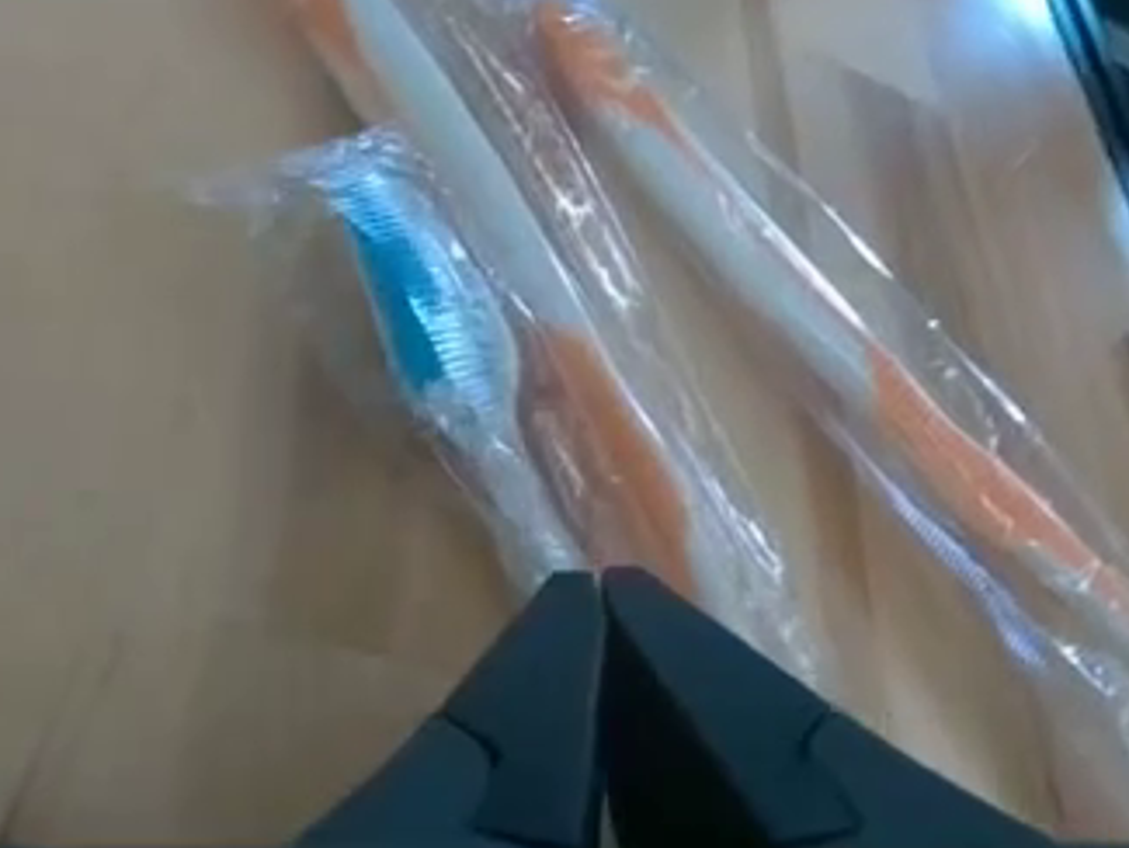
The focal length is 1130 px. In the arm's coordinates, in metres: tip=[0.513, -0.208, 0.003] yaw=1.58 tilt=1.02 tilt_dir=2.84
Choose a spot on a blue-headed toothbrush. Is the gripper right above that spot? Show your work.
Blue-headed toothbrush: pixel (422, 335)
Going straight down, the gripper lands at: (527, 658)
Gap right in the picture ≈ -0.018 m
Gap up in the picture ≈ 0.031 m
Picture right, in the arm's axes = (cos(yaw), sin(yaw)) = (cos(1.58), sin(1.58)) = (-0.009, 1.000)
Picture up, in the arm's axes = (-sin(yaw), cos(yaw)) = (-1.000, -0.009)
Move = gap right × picture right + gap up × picture up = -0.018 × (-0.009, 1.000) + 0.031 × (-1.000, -0.009) = (-0.031, -0.018) m
Target = tip + move = (0.513, -0.208) + (-0.031, -0.018) = (0.482, -0.226) m
Distance to move = √((-0.031)² + (-0.018)²) = 0.036 m
Lined up (within 0.02 m)? 0.036 ≥ 0.02, so no
